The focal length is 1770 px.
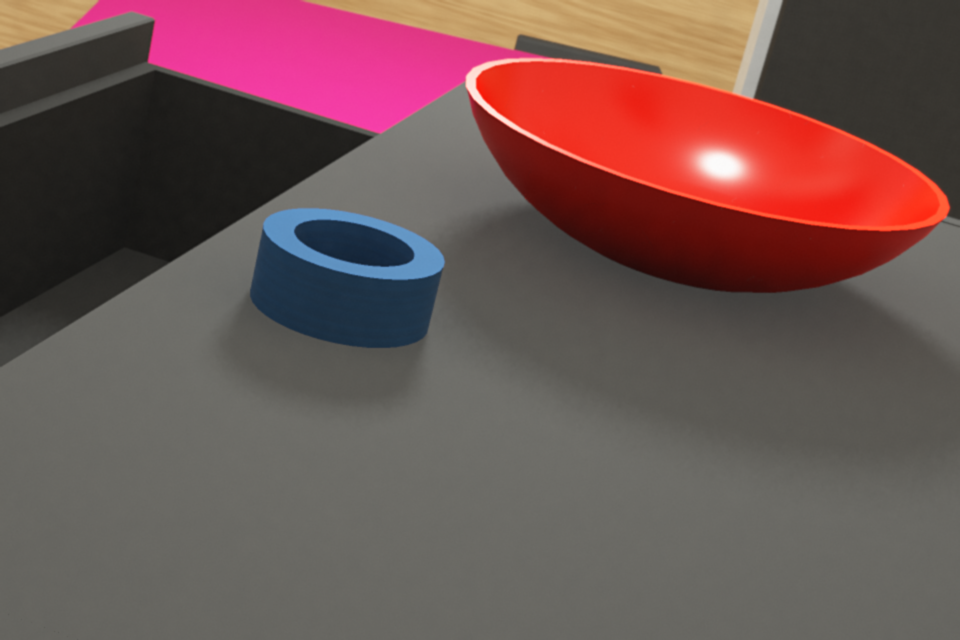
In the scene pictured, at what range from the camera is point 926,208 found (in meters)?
0.57

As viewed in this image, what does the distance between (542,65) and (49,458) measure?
0.31 m

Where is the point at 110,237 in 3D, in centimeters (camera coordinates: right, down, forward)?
(-16.1, -3.6, 77.2)

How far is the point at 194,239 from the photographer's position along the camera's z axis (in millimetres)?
780

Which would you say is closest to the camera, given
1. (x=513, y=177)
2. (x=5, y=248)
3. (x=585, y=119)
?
(x=513, y=177)

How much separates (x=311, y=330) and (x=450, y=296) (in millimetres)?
62

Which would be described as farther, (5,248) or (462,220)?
(5,248)

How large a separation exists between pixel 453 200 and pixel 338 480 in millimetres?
219

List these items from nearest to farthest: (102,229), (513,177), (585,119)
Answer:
(513,177) < (585,119) < (102,229)

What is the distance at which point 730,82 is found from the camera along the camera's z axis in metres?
3.39

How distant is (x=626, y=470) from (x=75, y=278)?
391 millimetres

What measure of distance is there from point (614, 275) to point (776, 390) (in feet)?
0.26

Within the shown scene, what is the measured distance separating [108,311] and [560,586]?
0.464ft

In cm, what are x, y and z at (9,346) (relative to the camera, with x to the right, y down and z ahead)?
(-17.7, 1.0, 66.8)

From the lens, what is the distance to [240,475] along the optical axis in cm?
36.7

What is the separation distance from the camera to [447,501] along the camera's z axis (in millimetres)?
379

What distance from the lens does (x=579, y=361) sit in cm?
47.3

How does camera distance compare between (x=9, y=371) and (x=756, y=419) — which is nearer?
(x=9, y=371)

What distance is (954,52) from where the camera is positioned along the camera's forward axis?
3166 millimetres

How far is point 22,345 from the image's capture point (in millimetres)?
671

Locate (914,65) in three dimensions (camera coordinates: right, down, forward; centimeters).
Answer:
(77.9, -45.6, 317.4)

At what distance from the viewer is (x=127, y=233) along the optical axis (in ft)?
2.59
